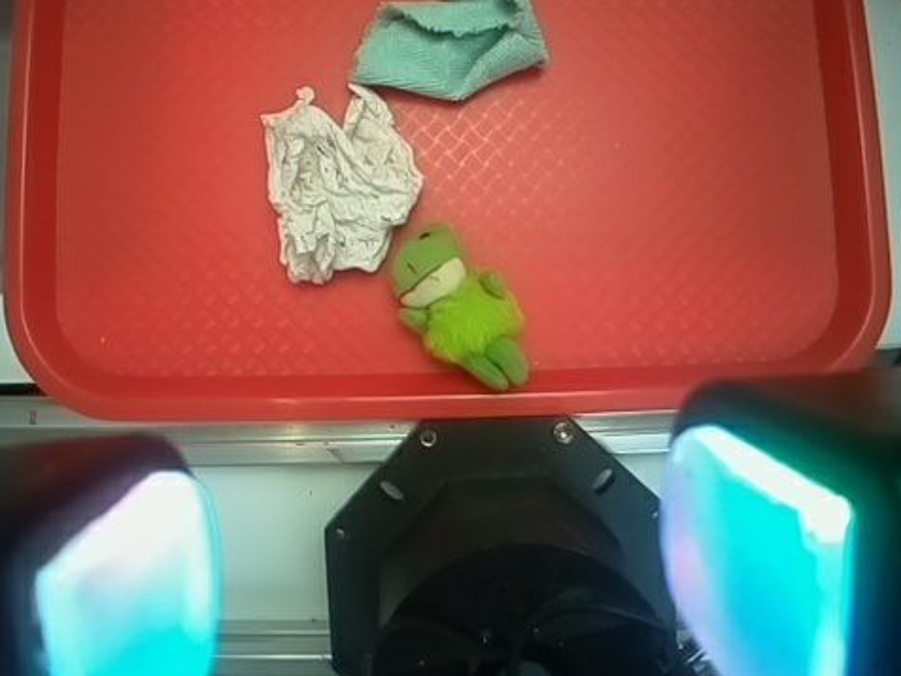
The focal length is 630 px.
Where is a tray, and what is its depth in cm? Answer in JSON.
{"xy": [684, 167], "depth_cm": 29.6}
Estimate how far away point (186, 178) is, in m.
0.292
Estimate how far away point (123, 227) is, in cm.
29.0
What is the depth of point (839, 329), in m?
0.286
